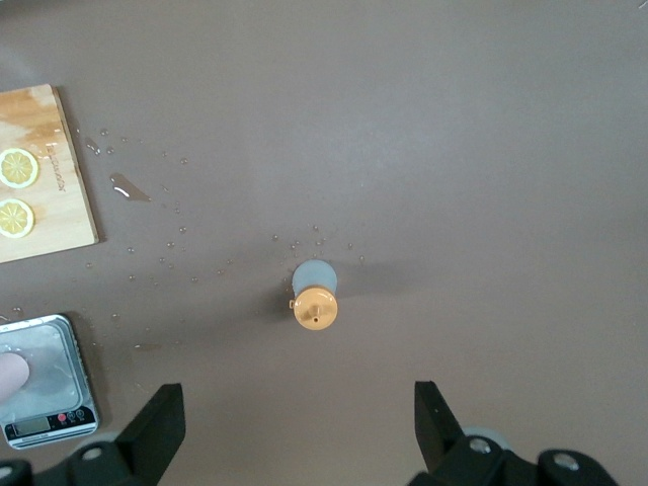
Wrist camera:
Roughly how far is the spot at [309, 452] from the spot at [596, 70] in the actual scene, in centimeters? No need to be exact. ~78 cm
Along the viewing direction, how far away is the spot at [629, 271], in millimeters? The spot at [629, 271] sits about 647 mm away.
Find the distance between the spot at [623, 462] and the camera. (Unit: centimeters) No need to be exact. Maybe 69 cm.
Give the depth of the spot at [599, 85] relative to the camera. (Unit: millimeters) Estimated at 606 mm.
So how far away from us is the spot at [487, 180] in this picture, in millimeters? The camera is 621 mm from the spot at [487, 180].
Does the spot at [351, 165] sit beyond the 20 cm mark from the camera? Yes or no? yes
